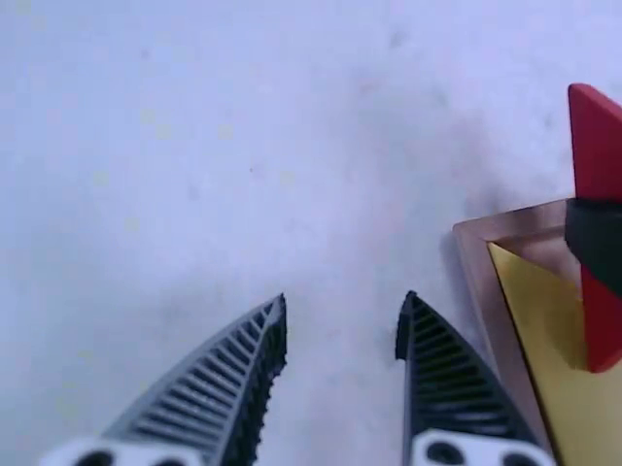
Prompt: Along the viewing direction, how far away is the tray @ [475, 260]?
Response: About 16 centimetres

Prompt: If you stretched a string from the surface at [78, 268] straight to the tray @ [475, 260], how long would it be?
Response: About 15 centimetres

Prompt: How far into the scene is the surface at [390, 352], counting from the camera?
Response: About 16 centimetres

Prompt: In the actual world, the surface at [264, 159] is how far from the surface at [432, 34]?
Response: About 8 centimetres

